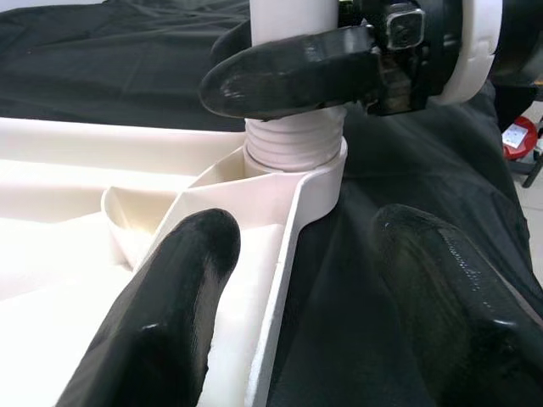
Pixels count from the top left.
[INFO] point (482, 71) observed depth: 5in
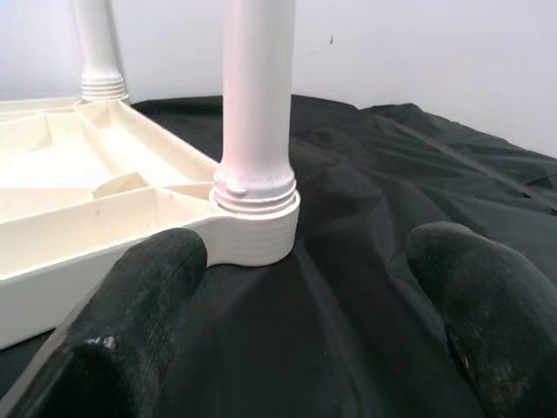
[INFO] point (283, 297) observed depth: 6in
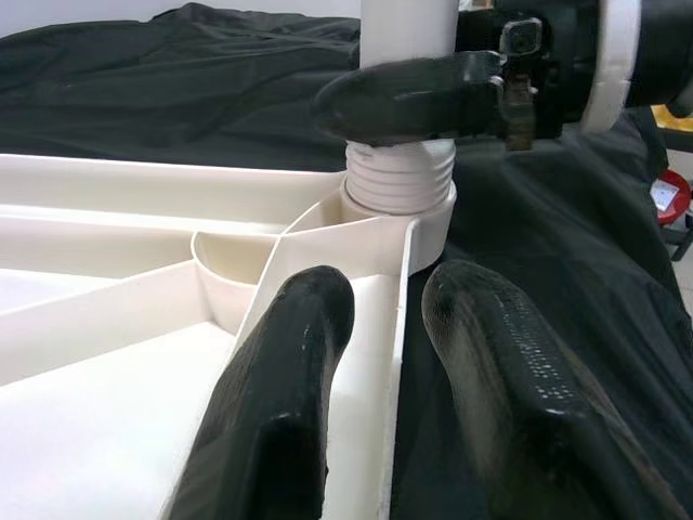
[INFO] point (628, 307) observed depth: 7in
